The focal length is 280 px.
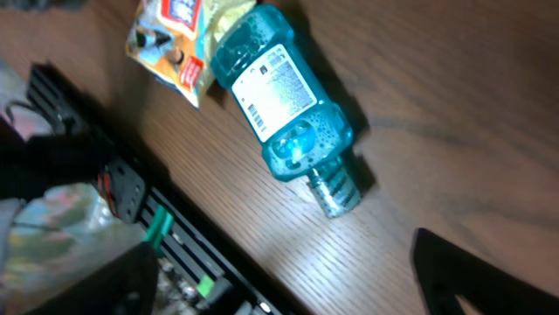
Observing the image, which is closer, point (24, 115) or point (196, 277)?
point (196, 277)

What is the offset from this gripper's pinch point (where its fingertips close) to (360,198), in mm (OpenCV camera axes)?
(62, -4, 115)

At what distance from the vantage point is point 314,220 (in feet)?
0.828

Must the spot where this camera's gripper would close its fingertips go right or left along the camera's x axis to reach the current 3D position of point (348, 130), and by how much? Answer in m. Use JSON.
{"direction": "right", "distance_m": 0.053}

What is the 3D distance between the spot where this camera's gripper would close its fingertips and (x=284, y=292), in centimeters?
20.5

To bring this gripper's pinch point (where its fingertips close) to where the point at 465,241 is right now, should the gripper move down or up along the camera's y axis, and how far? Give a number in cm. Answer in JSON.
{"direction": "down", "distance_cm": 2.6}

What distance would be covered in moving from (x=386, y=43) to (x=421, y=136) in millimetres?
73

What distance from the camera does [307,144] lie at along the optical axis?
0.207 metres

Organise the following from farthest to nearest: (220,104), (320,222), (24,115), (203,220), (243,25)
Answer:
1. (24,115)
2. (203,220)
3. (220,104)
4. (320,222)
5. (243,25)

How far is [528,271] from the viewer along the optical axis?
18.4 centimetres

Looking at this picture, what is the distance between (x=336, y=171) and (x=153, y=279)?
0.493 feet

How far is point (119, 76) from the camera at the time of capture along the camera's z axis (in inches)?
14.05

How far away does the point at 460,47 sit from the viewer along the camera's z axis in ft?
0.618

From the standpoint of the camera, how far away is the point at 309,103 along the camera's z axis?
208mm

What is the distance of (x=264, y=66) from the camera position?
0.722 feet

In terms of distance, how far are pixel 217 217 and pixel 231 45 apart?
0.573ft

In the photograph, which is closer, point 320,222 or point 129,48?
point 320,222

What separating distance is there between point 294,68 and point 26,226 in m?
1.294

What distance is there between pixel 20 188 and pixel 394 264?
1.123 feet

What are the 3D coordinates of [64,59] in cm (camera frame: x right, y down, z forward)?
(-31.1, -14.1, 41.0)

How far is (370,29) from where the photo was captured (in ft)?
0.702

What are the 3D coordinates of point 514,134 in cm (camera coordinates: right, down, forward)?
(15.2, -1.4, 18.0)

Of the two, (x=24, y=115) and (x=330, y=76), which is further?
(x=24, y=115)

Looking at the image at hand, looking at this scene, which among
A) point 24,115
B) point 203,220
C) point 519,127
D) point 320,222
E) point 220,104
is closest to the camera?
point 519,127

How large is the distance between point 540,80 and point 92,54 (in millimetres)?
467

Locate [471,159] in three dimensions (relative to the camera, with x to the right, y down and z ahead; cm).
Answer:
(13.3, 0.2, 19.3)

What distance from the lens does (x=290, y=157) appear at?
21.3 cm
